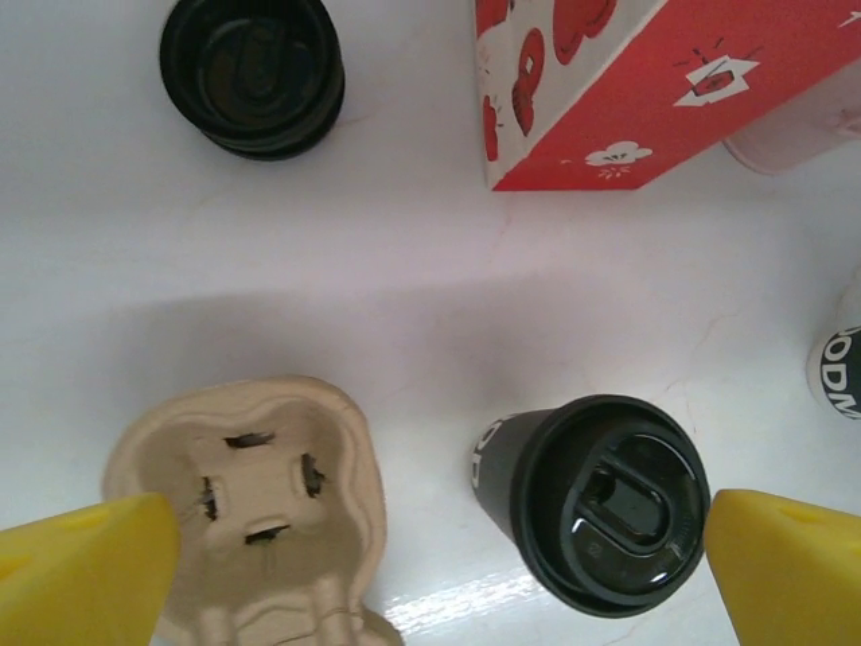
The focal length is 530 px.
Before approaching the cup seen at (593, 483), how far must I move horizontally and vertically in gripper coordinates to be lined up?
right: 6.0 cm, down: 7.1 cm
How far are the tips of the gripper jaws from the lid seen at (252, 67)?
27.1 cm
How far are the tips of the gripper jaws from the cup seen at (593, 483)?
12.6 cm
